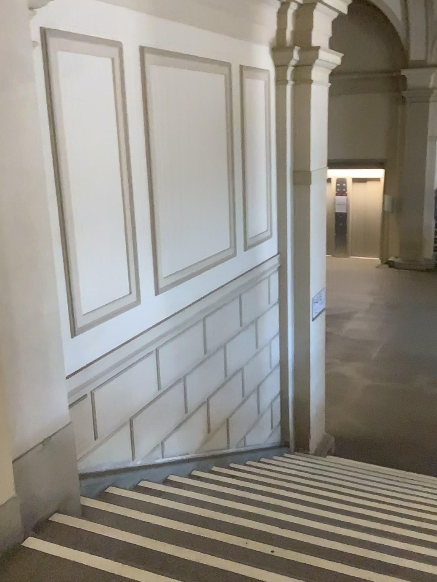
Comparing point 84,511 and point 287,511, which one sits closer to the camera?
point 84,511

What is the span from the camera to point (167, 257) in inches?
155

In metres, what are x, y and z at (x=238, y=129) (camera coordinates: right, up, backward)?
(0.16, 1.28, -4.80)

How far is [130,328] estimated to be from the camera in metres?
3.61

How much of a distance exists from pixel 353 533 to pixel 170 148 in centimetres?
247

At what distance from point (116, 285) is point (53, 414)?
3.25 ft

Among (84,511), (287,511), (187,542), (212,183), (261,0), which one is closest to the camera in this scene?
(187,542)

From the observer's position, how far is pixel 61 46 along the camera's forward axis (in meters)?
2.85

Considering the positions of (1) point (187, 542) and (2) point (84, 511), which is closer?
(1) point (187, 542)

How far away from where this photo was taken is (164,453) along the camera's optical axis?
412 cm

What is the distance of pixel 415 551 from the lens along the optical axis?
2.85m

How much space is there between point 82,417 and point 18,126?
5.20 ft

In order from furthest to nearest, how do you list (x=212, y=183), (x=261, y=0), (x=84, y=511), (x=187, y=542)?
(x=261, y=0), (x=212, y=183), (x=84, y=511), (x=187, y=542)

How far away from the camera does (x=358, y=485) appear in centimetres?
441

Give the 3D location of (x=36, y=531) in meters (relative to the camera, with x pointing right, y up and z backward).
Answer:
(-0.73, -0.96, -2.49)

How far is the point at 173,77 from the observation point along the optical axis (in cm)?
386

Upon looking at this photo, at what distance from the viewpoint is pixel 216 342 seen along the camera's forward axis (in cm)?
475

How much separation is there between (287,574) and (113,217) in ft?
6.55

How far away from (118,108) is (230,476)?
2.45 metres

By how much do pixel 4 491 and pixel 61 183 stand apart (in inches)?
56.6

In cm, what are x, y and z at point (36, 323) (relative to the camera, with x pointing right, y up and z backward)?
(-73, -13, -248)

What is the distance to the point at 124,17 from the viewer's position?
327 cm

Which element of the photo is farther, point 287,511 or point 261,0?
point 261,0
